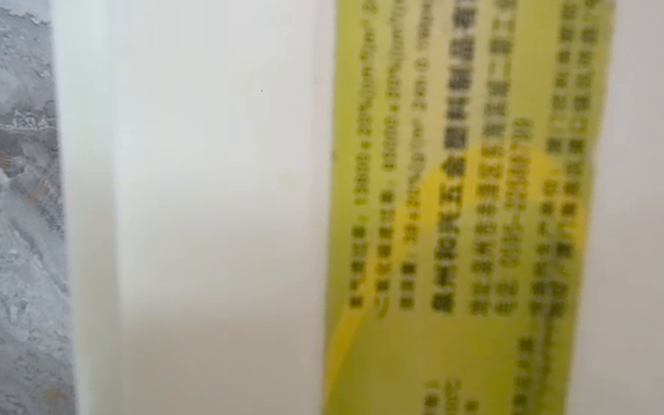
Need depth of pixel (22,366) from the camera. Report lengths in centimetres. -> 18.3 cm
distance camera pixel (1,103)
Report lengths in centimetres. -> 17.5 cm
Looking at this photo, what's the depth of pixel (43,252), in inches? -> 7.0 in
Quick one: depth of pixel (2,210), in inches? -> 7.0 in
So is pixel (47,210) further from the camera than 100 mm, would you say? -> yes
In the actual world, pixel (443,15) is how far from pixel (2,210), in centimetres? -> 17.9 cm
